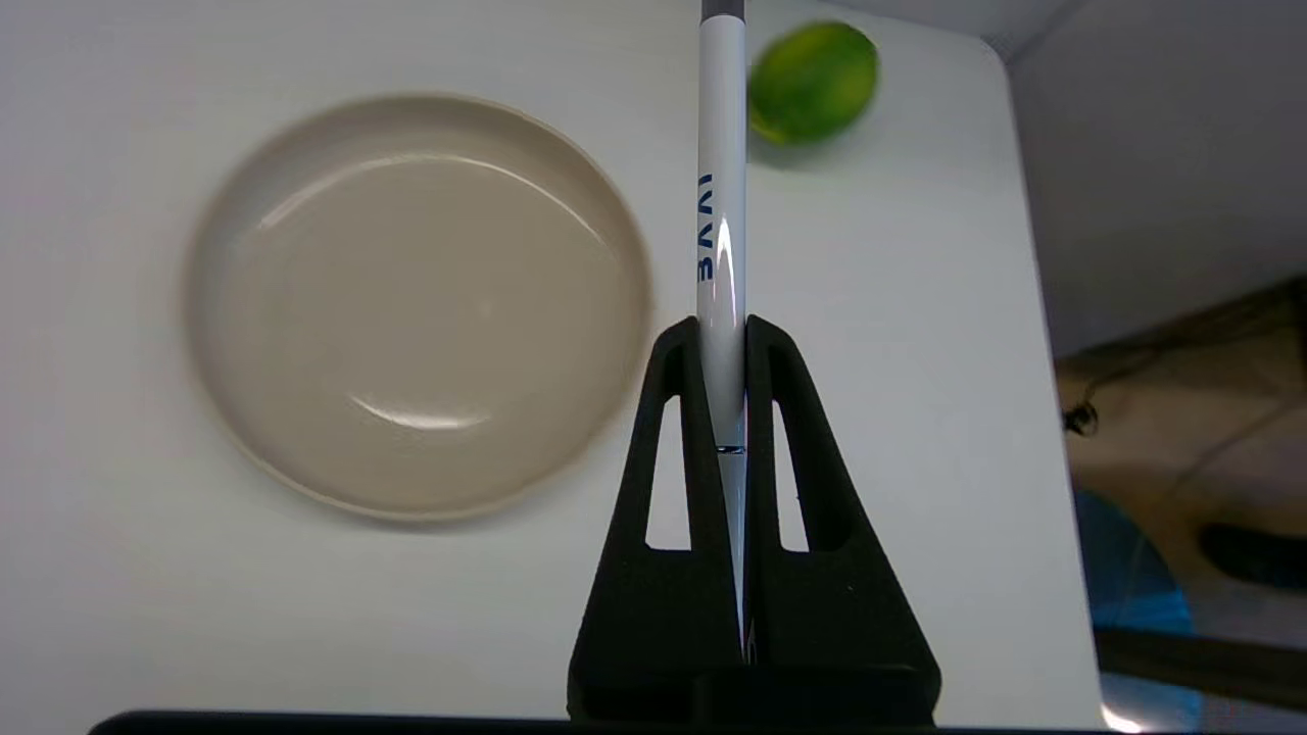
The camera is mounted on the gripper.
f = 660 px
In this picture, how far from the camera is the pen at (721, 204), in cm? About 14.4 centimetres from the camera.
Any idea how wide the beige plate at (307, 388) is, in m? Around 0.232 metres across.
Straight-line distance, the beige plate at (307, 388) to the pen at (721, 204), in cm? ~26.9 centimetres
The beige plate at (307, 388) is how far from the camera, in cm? 33.0 centimetres or so.
